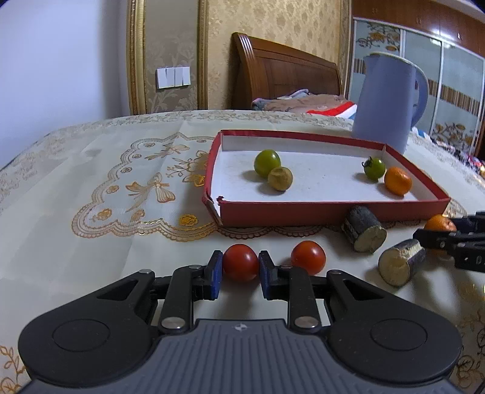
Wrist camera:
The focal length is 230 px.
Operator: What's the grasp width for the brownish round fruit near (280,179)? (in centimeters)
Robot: 2.8
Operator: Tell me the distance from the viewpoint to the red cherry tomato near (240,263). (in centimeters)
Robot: 14.1
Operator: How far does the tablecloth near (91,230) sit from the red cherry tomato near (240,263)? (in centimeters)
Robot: 15.7
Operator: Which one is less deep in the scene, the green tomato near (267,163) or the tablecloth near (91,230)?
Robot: tablecloth
